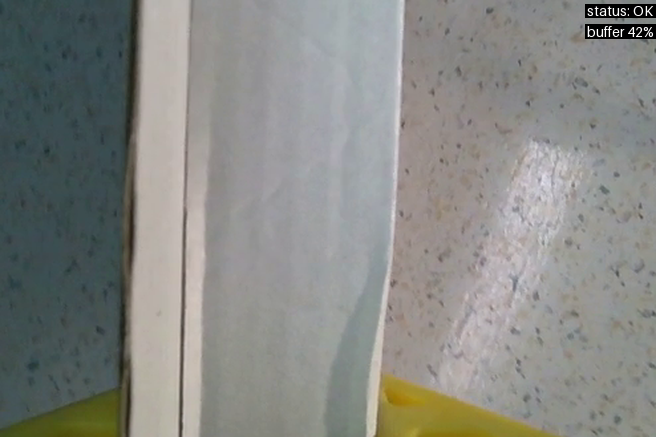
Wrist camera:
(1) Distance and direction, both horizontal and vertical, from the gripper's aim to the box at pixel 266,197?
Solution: 0.1 cm to the left, 4.5 cm up
